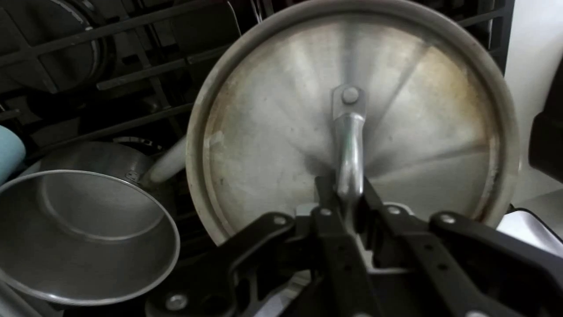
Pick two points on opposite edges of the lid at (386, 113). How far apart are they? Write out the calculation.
Actual size: about 17.3 cm
Edge pixels: (188, 126), (512, 106)
Apparent size = sqrt((512 - 188)^2 + (126 - 106)^2) = 325 px
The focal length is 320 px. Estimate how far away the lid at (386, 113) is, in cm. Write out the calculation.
Depth = focal length * actual size / apparent size = 320 * 17.3 / 325 = 17.0 cm
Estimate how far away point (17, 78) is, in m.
0.366
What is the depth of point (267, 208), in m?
0.188
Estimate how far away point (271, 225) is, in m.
0.117
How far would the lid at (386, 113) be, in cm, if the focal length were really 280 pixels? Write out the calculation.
Depth = focal length * actual size / apparent size = 280 * 17.3 / 325 = 14.9 cm
